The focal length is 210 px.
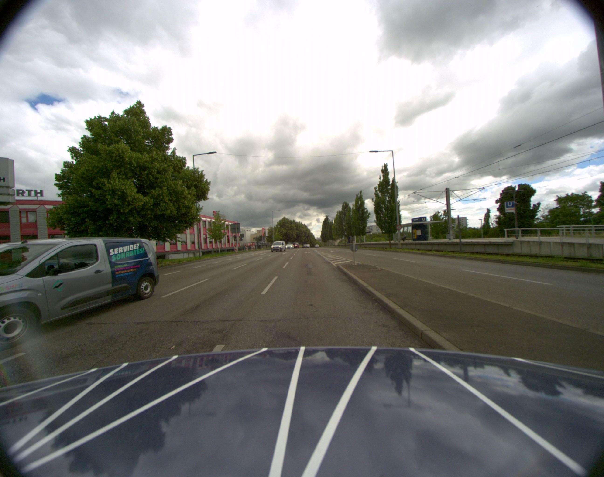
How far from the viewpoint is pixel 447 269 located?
33.5ft

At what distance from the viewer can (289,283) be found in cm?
834

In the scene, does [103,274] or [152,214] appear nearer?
[103,274]

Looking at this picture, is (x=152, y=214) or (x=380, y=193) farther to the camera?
(x=380, y=193)

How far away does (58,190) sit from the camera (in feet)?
48.2

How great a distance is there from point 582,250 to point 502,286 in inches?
479

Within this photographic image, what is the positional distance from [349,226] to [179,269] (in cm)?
3256

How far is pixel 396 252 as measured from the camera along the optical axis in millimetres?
21525

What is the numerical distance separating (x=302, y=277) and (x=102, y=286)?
6.47 metres

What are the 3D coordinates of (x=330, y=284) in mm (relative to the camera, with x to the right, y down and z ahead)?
(988, 1600, 7776)

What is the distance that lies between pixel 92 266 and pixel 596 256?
2294 cm

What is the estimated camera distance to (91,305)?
14.9ft

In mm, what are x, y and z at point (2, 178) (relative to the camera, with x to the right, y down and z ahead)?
(-21571, -4481, 15240)

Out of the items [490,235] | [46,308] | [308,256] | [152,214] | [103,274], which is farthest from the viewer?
[490,235]

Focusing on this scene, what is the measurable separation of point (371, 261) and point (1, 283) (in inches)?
586

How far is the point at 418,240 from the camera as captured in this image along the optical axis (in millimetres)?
32116

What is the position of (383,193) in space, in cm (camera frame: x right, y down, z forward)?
(978, -577, 2594)

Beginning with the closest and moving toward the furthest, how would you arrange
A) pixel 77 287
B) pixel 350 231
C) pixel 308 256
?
1. pixel 77 287
2. pixel 308 256
3. pixel 350 231

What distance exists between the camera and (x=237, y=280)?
925cm

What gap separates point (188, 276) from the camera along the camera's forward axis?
1106cm

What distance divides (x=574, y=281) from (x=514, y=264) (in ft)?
11.7

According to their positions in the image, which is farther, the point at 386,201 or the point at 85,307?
the point at 386,201

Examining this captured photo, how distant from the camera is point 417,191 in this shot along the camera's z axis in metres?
25.3
